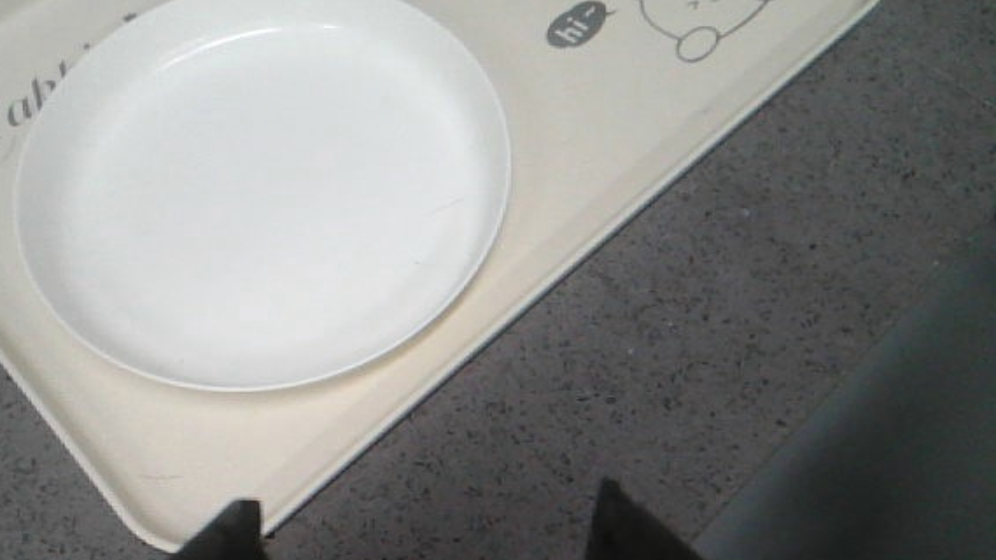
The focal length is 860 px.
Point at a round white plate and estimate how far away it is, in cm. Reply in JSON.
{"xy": [263, 186], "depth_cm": 33.7}
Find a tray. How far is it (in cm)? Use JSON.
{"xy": [620, 81], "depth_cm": 35.1}
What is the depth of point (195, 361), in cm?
30.6
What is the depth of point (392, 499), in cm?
28.7
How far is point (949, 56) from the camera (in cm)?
35.1
